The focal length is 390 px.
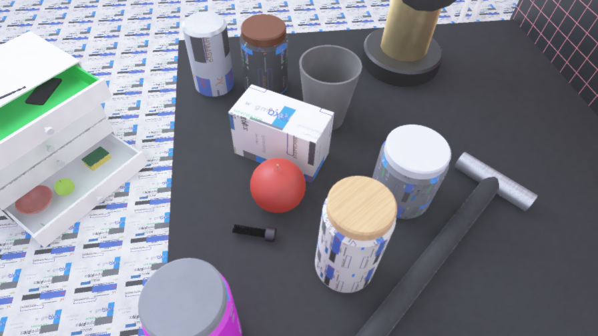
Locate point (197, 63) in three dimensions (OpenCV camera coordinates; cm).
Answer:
(-15.8, -16.2, 61.1)

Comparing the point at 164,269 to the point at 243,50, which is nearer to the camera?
the point at 164,269

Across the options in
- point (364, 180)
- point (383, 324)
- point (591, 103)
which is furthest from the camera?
point (591, 103)

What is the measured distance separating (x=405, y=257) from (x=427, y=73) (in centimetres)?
34.3

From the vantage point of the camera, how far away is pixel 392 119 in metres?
0.647

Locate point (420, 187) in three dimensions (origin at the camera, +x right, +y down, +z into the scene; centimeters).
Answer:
(14.4, 2.3, 46.6)

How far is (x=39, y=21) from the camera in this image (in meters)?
2.364

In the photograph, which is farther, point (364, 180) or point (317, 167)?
point (317, 167)

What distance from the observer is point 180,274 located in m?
0.333

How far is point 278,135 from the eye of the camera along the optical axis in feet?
1.689

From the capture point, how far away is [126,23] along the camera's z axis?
2.380 m

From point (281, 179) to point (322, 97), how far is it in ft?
0.484

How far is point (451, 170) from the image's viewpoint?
0.585m

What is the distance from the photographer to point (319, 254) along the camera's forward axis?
1.438 feet

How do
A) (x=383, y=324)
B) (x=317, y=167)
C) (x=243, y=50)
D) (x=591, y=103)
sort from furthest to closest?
(x=591, y=103) → (x=243, y=50) → (x=317, y=167) → (x=383, y=324)

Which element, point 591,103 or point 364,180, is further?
point 591,103

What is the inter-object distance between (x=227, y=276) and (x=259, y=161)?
178mm

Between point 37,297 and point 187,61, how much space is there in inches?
44.92

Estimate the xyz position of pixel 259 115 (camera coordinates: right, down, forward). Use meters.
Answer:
(-0.052, -0.070, 0.522)

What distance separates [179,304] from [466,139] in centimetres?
49.9

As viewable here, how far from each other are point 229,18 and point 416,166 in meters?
2.271

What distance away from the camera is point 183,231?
509 mm

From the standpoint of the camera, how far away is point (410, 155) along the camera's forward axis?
46.4cm
